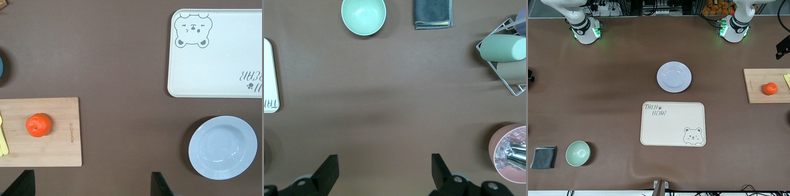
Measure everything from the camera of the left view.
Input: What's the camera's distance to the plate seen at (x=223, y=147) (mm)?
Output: 667 mm
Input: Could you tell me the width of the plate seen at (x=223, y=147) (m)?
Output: 0.225 m
